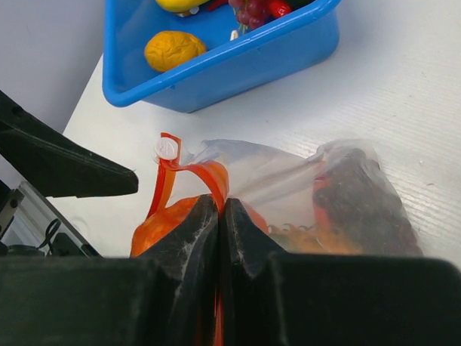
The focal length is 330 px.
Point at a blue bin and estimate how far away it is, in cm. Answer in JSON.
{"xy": [241, 63], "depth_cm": 36.1}
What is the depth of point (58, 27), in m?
0.614
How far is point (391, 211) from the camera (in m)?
0.329
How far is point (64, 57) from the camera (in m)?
0.645
